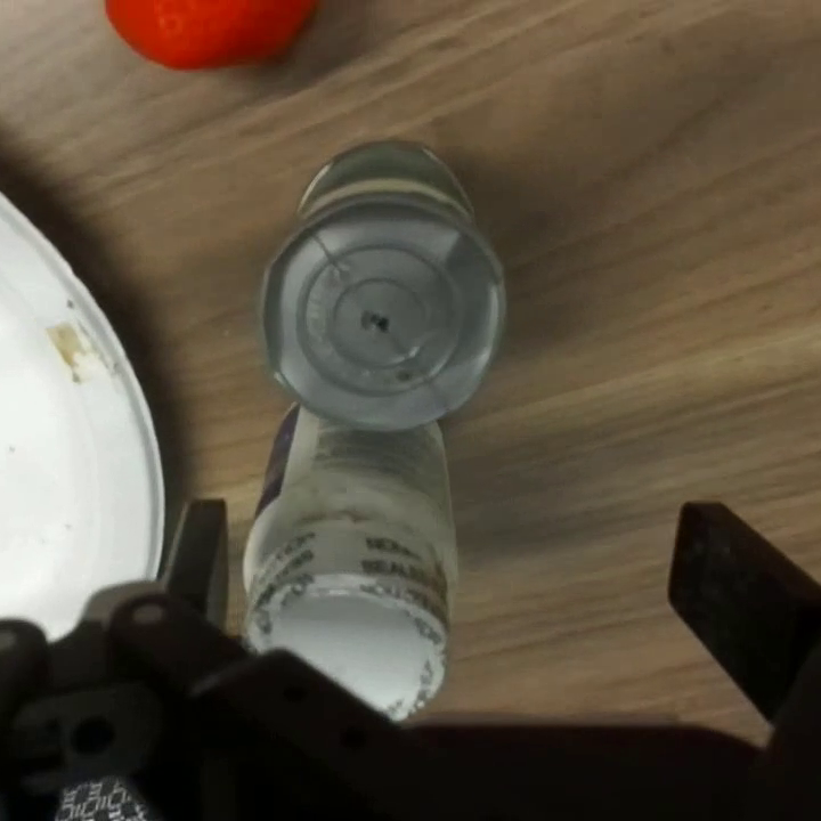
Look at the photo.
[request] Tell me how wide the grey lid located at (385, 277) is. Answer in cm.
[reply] 4.3 centimeters
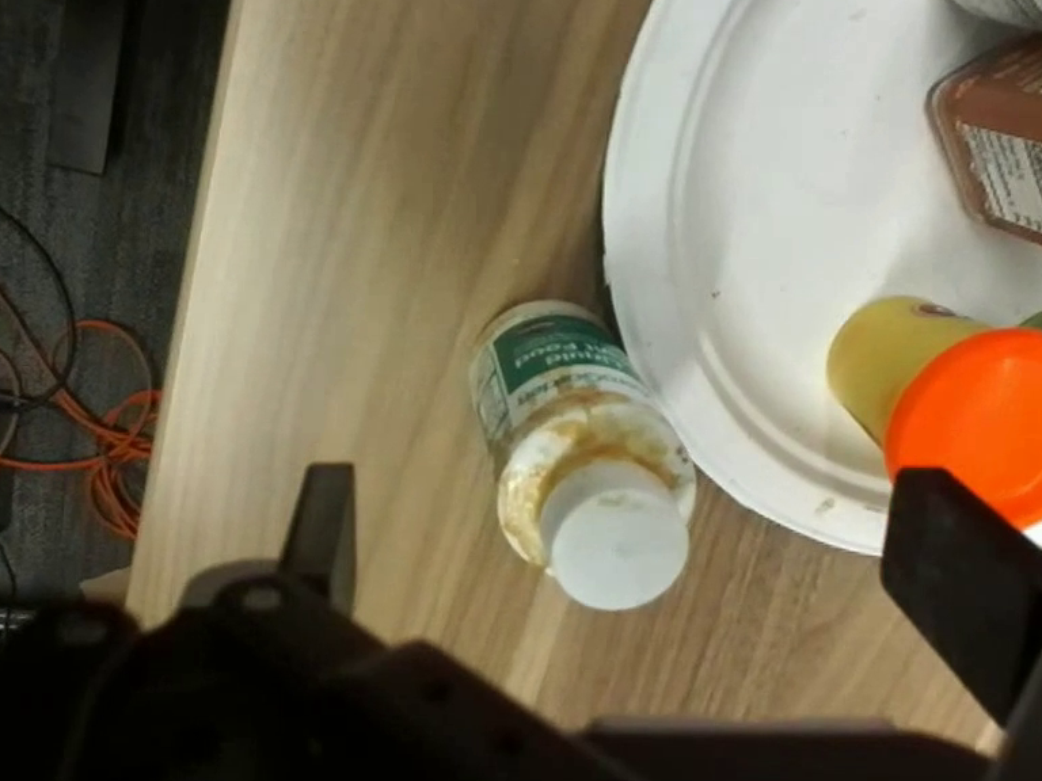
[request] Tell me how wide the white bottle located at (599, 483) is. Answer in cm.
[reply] 3.8 centimeters
